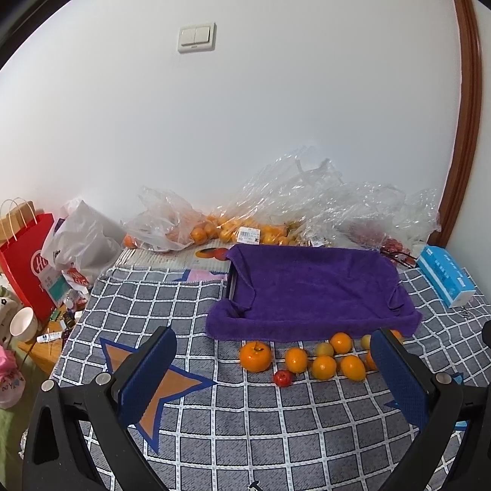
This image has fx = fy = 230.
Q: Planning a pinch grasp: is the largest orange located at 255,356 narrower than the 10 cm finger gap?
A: yes
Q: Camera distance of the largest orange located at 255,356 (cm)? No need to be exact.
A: Roughly 28 cm.
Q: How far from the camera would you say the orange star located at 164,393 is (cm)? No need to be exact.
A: The camera is 24 cm from the orange star located at 164,393.
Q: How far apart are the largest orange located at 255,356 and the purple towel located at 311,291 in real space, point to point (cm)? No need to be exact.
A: The distance is about 19 cm.
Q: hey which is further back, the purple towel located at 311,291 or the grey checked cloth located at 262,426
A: I think the purple towel.
